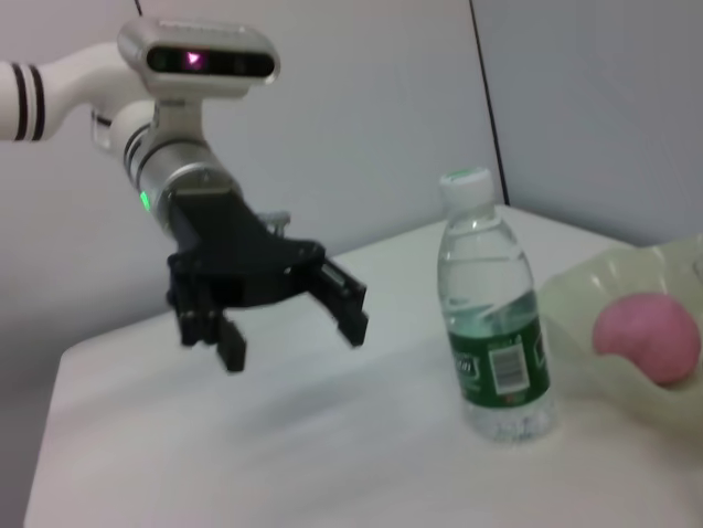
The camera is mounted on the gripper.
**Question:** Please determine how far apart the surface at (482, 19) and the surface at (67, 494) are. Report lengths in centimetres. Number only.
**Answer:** 67.2

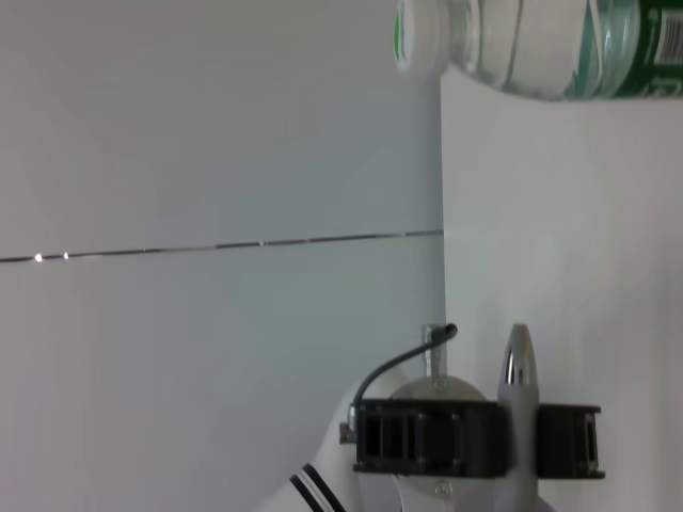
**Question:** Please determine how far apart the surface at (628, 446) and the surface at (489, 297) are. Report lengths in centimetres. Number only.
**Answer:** 23.9

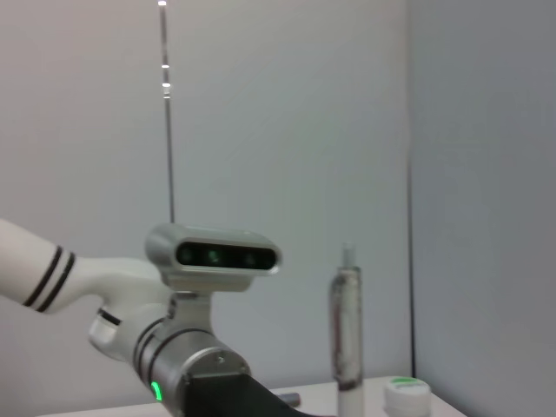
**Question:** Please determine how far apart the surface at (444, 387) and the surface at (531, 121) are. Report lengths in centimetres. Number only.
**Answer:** 41.9

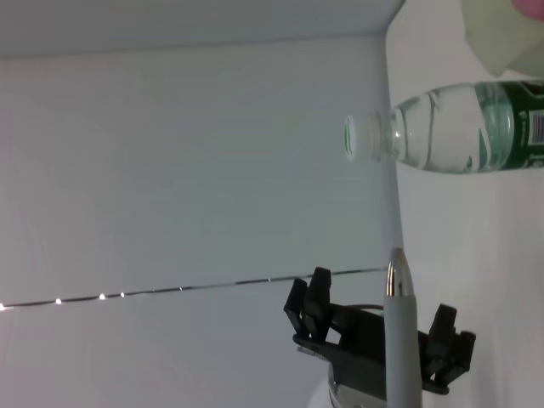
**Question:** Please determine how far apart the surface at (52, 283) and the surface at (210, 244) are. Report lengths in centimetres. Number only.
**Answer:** 24.1

